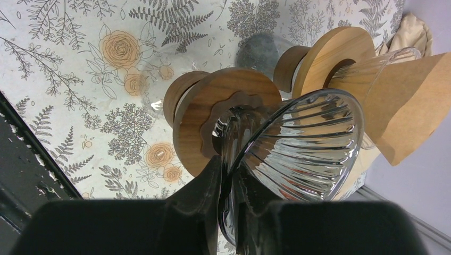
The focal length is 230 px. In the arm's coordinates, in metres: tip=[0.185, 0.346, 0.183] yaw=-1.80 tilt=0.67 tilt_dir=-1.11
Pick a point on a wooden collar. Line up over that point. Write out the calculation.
Wooden collar: pixel (213, 114)
Going straight down, the gripper lands at: (205, 138)
Error right in the image ≈ 0.007 m
Error up in the image ≈ 0.018 m
Image right, in the arm's axes = (cos(yaw), sin(yaw)) = (cos(-1.80), sin(-1.80)) = (-0.227, -0.974)
Image up, in the arm's axes = (-sin(yaw), cos(yaw)) = (0.974, -0.227)
Move = error right * image right + error up * image up = 0.007 * (-0.227, -0.974) + 0.018 * (0.974, -0.227) = (0.016, -0.011) m
Goal = tip + move = (0.185, 0.346) + (0.016, -0.011) = (0.201, 0.335) m
Length of the move = sqrt(0.016^2 + (-0.011)^2) = 0.019 m
Lined up to begin with (within 0.02 m)? 0.019 < 0.02, so yes
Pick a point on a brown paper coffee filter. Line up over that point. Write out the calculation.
Brown paper coffee filter: pixel (412, 109)
Going straight down, the gripper lands at: (205, 138)
Error right in the image ≈ 0.126 m
Error up in the image ≈ 0.024 m
Image right, in the arm's axes = (cos(yaw), sin(yaw)) = (cos(-1.80), sin(-1.80)) = (-0.227, -0.974)
Image up, in the arm's axes = (-sin(yaw), cos(yaw)) = (0.974, -0.227)
Move = error right * image right + error up * image up = 0.126 * (-0.227, -0.974) + 0.024 * (0.974, -0.227) = (-0.005, -0.128) m
Goal = tip + move = (0.185, 0.346) + (-0.005, -0.128) = (0.180, 0.218) m
Length of the move = sqrt((-0.005)^2 + (-0.128)^2) = 0.128 m
Lined up to begin with (within 0.02 m)? 0.128 >= 0.02, so no
